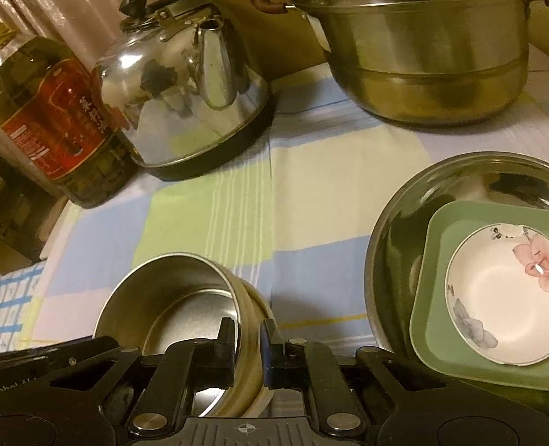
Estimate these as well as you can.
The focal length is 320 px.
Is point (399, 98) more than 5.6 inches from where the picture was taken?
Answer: yes
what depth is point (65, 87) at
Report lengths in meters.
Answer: 0.365 meters
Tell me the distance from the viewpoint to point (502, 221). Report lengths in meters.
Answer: 0.214 meters
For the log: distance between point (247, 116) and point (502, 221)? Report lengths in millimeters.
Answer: 307 millimeters
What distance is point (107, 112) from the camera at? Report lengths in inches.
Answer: 14.9 inches
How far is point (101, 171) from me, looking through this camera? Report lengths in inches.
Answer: 17.6 inches
